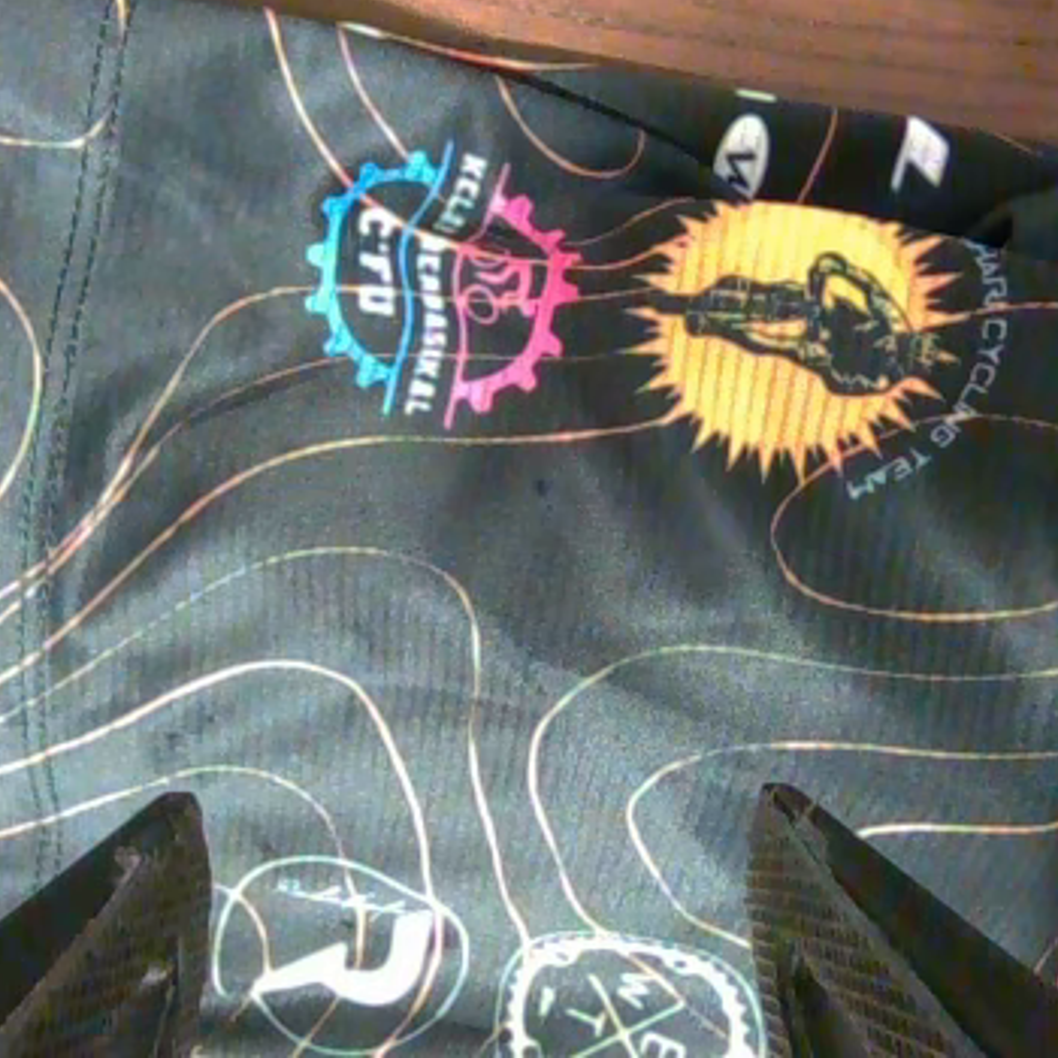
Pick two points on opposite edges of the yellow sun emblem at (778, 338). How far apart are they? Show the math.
Real size ≈ 3.4 cm
Edge pixels: (651, 338), (935, 338)
Size in the image = 935 − 651 = 284 px
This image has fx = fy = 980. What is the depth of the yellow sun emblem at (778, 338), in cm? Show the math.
Depth = focal length × real size ÷ size in the image = 980 × 3.4 ÷ 284 = 11.7 cm
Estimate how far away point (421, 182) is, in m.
0.141
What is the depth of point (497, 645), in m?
0.139
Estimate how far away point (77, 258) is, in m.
0.141
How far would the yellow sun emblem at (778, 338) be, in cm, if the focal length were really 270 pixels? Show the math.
Depth = focal length × real size ÷ size in the image = 270 × 3.4 ÷ 284 = 3.2 cm
